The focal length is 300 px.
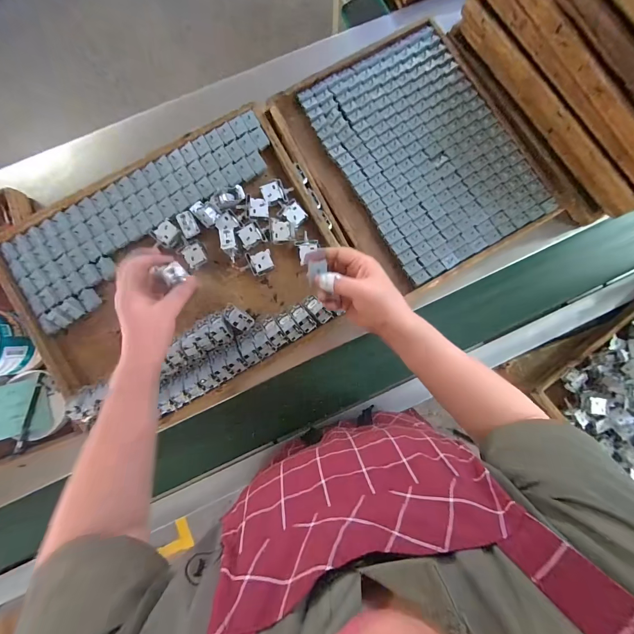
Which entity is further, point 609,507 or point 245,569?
point 245,569

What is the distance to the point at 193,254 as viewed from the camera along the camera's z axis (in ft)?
1.639

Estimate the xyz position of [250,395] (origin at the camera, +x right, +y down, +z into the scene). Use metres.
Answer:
(-0.137, 0.160, 0.641)

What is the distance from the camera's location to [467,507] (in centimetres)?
22.7

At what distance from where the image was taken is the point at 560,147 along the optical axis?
21.98 inches

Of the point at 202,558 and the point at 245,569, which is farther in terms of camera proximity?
the point at 202,558

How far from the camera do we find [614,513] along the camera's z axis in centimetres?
19.1

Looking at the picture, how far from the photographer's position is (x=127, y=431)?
0.369 m

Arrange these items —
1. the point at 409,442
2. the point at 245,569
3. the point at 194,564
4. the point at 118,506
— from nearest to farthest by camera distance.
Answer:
the point at 245,569
the point at 194,564
the point at 409,442
the point at 118,506

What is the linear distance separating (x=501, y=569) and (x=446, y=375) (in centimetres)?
20.8

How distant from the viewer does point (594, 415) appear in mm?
562

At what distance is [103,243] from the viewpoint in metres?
0.502

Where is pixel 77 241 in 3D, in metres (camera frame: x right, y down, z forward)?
(-0.390, -0.125, 0.504)

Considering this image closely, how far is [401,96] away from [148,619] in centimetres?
82.2

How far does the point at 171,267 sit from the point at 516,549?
1.397ft

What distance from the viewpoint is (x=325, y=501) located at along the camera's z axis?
0.265m

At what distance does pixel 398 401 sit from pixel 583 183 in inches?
22.43

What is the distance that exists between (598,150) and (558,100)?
0.115m

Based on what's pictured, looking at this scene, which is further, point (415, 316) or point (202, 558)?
point (415, 316)

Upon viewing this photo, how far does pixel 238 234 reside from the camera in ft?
1.643

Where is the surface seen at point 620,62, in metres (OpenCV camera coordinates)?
(0.438, -0.367, 0.411)

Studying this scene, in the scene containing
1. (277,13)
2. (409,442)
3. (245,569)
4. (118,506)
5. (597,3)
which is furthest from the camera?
(277,13)

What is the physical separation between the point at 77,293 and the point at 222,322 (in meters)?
0.248
